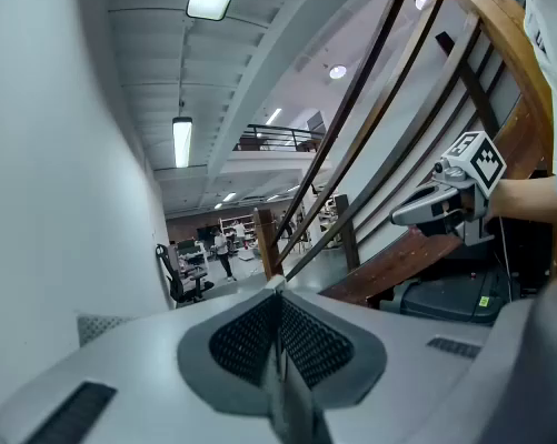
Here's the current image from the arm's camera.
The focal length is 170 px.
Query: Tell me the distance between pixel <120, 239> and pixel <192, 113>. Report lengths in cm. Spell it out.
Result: one hundred fifty-six centimetres
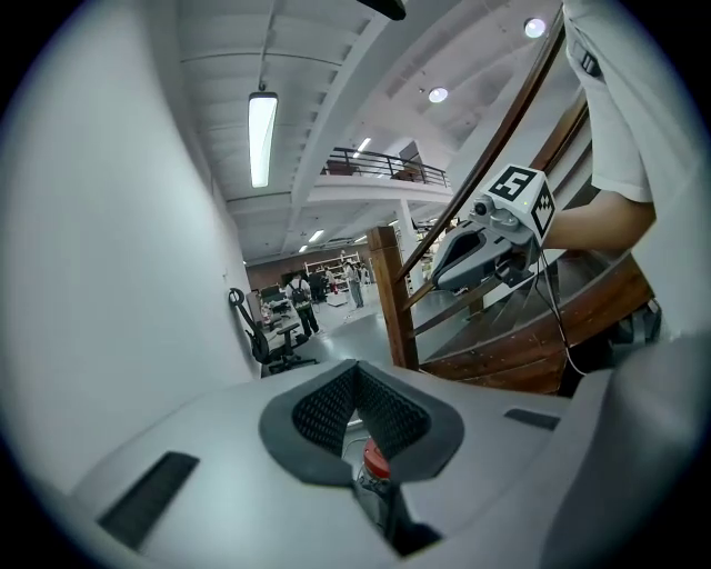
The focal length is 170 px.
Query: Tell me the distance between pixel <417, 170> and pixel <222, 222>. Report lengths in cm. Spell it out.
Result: five hundred eleven centimetres
